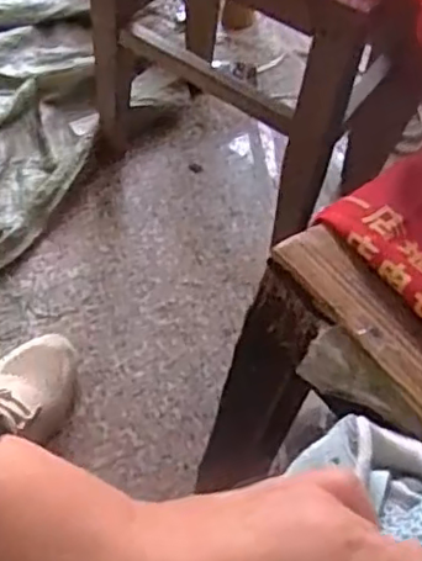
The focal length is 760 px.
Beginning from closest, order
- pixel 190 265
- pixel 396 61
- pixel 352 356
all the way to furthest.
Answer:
1. pixel 352 356
2. pixel 396 61
3. pixel 190 265

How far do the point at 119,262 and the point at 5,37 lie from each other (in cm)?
44.5

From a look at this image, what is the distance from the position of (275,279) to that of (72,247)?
1.898ft

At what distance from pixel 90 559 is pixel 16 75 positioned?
100.8 centimetres

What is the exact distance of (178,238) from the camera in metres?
0.99

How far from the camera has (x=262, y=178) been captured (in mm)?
1076

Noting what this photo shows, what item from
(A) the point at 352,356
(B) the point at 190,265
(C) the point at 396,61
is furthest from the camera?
(B) the point at 190,265

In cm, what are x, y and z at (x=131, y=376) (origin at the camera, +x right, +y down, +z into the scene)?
(-9.3, 10.9, 88.7)

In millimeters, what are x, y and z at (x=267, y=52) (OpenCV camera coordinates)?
(92, -374, 1210)

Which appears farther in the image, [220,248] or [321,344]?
[220,248]

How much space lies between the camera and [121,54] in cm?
92.2

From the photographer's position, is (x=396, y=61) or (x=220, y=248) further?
(x=220, y=248)

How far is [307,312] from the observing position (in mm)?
432

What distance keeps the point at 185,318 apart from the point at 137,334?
0.06 metres

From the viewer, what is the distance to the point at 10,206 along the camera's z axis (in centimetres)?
97.5

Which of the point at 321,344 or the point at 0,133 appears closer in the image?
the point at 321,344

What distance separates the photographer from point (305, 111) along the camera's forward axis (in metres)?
0.76

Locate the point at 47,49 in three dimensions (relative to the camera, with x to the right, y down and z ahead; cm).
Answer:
(-25.9, -36.5, 115.7)

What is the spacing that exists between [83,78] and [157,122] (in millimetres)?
130

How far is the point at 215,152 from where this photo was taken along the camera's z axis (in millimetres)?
1096

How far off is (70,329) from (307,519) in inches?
26.75

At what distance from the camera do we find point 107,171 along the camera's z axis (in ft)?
3.42

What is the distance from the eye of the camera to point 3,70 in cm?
112.2
